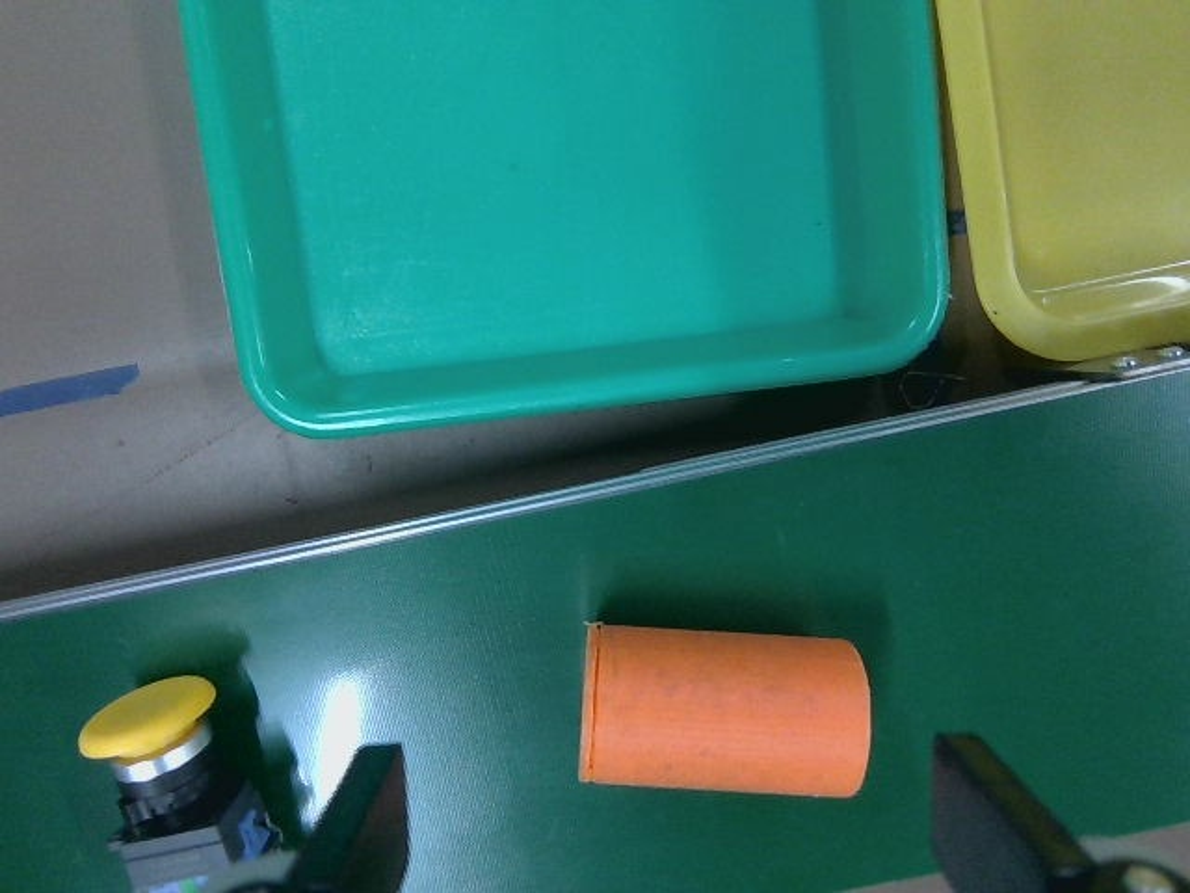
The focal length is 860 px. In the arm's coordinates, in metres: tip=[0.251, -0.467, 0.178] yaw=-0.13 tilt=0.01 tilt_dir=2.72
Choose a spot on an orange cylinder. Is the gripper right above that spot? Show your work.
Orange cylinder: pixel (703, 711)
Spot straight below the gripper: (642, 597)
Offset right in the image ≈ 0.016 m
Offset up in the image ≈ -0.026 m
Image right, in the arm's axes = (cos(yaw), sin(yaw)) = (cos(-0.13), sin(-0.13)) = (0.992, -0.130)
Image up, in the arm's axes = (-sin(yaw), cos(yaw)) = (0.130, 0.992)
Move = offset right · image right + offset up · image up = 0.016 · (0.992, -0.130) + (-0.026) · (0.130, 0.992) = (0.012, -0.028) m
New position = tip + move = (0.251, -0.467) + (0.012, -0.028) = (0.263, -0.495) m
Distance to move = √(0.012² + (-0.028)²) = 0.030 m
Lined up (within 0.02 m)? 0.030 ≥ 0.02, so no
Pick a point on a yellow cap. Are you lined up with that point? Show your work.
Yellow cap: pixel (155, 717)
Spot straight below the gripper: (642, 597)
Offset right in the image ≈ -0.148 m
Offset up in the image ≈ -0.028 m
Image right, in the arm's axes = (cos(yaw), sin(yaw)) = (cos(-0.13), sin(-0.13)) = (0.992, -0.130)
Image up, in the arm's axes = (-sin(yaw), cos(yaw)) = (0.130, 0.992)
Move = offset right · image right + offset up · image up = -0.148 · (0.992, -0.130) + (-0.028) · (0.130, 0.992) = (-0.150, -0.009) m
New position = tip + move = (0.251, -0.467) + (-0.150, -0.009) = (0.101, -0.476) m
Distance to move = √((-0.150)² + (-0.009)²) = 0.150 m
Lined up (within 0.02 m)? 0.150 ≥ 0.02, so no
